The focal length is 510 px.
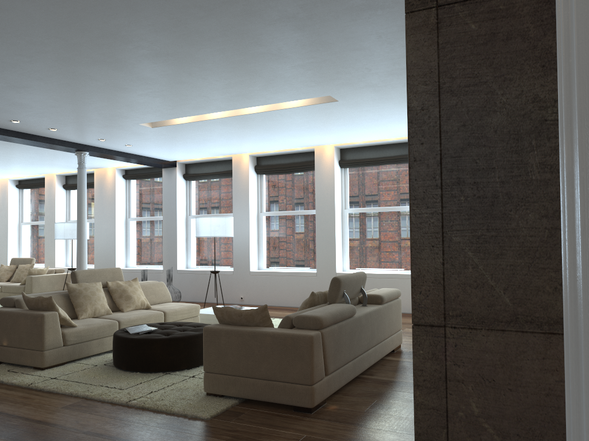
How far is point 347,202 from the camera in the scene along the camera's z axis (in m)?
9.63

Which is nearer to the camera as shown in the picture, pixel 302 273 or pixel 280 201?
pixel 302 273

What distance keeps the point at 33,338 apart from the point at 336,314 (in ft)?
10.3

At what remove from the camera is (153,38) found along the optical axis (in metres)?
4.26

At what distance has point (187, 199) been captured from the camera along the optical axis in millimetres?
11291

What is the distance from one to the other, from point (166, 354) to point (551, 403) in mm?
4094

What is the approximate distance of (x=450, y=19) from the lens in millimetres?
1594

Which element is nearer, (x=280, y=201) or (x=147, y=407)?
(x=147, y=407)

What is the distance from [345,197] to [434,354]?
8119 millimetres

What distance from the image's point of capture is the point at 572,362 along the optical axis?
0.38 meters

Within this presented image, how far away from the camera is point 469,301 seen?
5.07ft

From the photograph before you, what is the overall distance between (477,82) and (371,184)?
7930mm

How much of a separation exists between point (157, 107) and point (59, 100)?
1138 millimetres

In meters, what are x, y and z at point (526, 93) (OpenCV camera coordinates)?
(0.68, -0.37, 1.49)

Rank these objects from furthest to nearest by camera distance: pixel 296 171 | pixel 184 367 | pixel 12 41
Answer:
pixel 296 171, pixel 184 367, pixel 12 41

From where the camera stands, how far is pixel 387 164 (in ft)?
30.3

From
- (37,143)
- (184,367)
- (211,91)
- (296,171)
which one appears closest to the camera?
(184,367)

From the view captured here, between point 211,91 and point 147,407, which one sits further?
point 211,91

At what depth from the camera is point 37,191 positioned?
13.6 metres

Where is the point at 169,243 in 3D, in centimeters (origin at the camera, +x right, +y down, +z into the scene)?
(-271, 51, 1107)

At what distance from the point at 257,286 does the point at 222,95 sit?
4917 mm

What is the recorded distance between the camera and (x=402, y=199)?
9163mm

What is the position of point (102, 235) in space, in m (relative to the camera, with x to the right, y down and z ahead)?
(-4.52, 0.34, 11.98)
